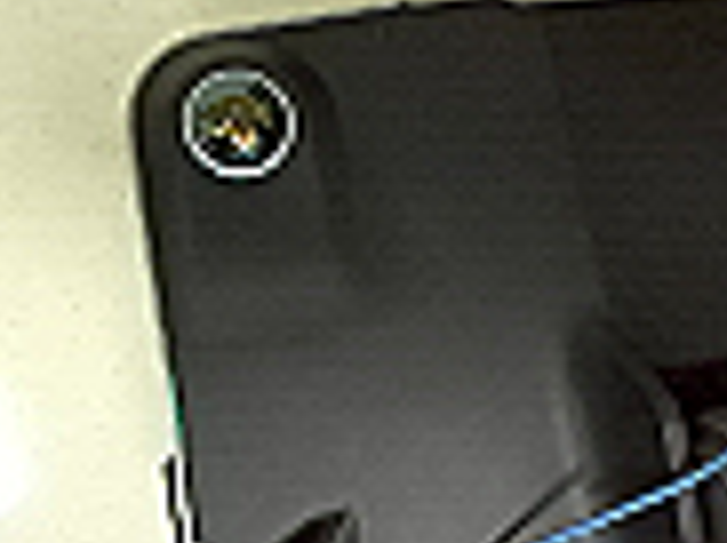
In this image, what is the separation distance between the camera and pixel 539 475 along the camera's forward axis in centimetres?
35.5

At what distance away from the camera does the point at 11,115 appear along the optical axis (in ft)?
2.123

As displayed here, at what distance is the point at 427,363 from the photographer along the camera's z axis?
36.6cm

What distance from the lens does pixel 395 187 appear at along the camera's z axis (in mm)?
375

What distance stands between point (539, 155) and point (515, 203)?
0.099 ft

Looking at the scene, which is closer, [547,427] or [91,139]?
[547,427]

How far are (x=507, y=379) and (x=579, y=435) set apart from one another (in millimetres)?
45

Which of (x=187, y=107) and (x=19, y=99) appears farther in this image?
(x=19, y=99)

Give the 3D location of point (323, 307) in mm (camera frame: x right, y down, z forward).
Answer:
(-19, 18, 369)

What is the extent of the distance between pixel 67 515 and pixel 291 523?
0.344 metres

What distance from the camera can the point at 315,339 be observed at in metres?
0.368

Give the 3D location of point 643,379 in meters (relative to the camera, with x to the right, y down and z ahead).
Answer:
(0.134, 0.052, 0.336)

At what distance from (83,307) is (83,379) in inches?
2.33

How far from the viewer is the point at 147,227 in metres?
0.370

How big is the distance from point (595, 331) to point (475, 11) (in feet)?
0.604

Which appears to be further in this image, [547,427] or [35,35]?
[35,35]

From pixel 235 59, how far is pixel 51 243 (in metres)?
0.348

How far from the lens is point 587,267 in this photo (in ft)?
1.214

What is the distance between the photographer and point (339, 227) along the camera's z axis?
0.372 metres

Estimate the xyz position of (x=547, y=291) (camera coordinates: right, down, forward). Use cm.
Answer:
(9.5, 1.0, 36.8)

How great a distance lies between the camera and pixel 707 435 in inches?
12.35
